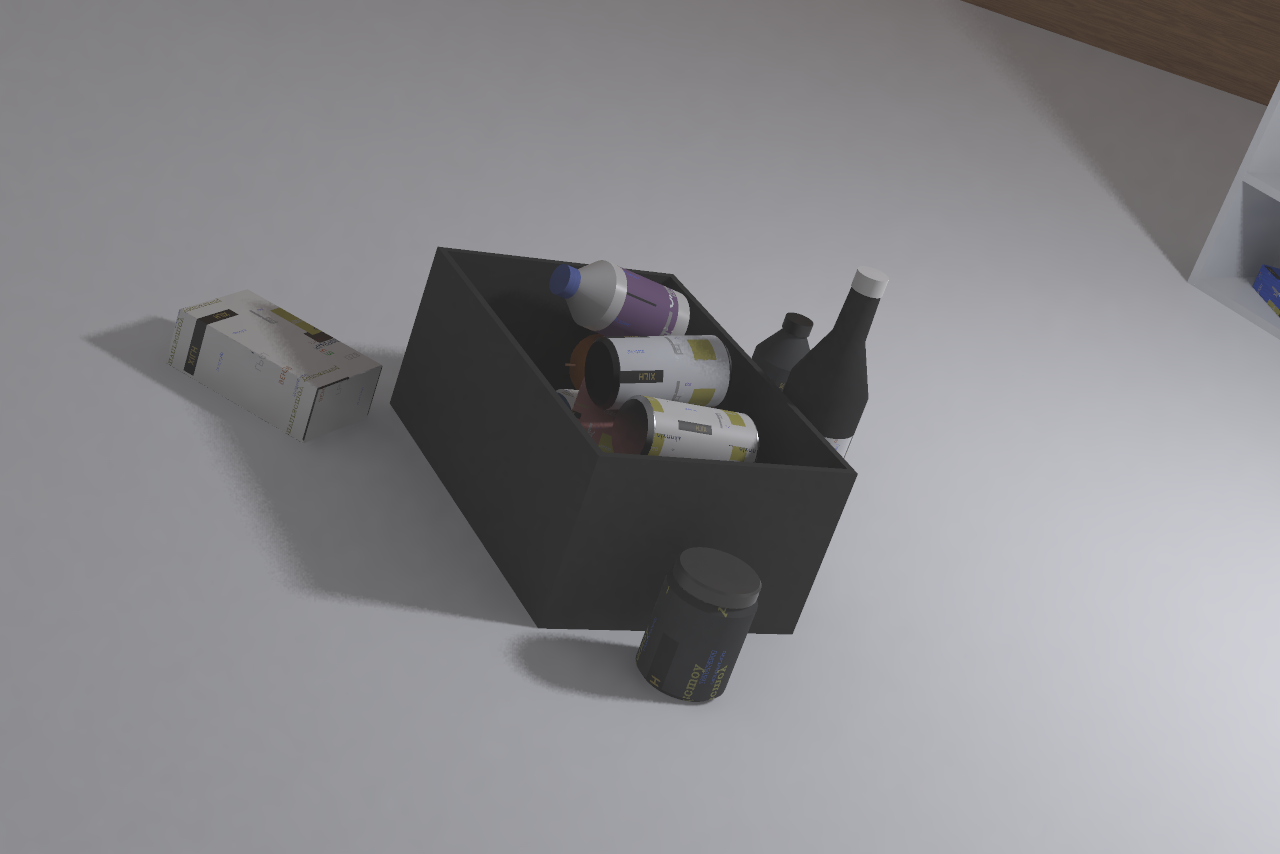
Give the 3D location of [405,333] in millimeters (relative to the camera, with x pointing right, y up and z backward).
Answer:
(-242, 97, -2388)

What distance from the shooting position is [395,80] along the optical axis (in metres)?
3.098

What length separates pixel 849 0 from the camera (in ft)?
14.318

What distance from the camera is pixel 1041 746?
80.35 inches

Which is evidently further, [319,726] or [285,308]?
[285,308]

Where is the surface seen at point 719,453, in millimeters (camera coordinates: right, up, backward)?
(71, -24, -2062)

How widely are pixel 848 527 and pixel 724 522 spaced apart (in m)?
0.368

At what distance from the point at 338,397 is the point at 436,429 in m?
0.095

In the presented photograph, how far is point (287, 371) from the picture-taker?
82.34 inches

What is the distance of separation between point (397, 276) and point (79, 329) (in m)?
0.443

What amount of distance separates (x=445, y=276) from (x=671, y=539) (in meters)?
0.366

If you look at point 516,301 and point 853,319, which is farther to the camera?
point 516,301

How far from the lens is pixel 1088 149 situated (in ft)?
12.943

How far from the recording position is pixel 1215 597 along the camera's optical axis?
8.031ft

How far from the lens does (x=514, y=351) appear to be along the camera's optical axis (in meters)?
2.015

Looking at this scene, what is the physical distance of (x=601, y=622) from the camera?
197.2 cm

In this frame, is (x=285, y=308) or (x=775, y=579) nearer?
(x=775, y=579)
